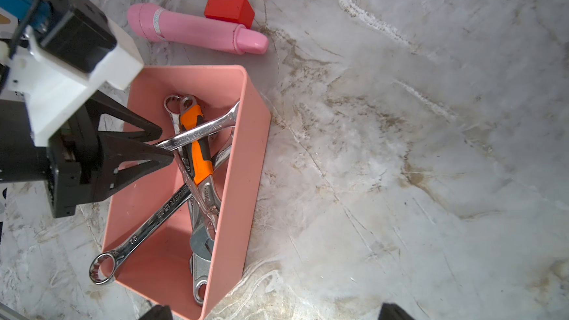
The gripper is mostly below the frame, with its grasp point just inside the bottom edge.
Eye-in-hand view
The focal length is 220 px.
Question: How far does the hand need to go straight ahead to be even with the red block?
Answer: roughly 28.2 cm

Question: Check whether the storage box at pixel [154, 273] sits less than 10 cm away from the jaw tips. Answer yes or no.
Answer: no

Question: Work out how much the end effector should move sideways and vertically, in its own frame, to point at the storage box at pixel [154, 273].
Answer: left 15.2 cm / down 11.8 cm

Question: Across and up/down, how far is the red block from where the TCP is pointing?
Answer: left 6.5 cm / up 15.4 cm

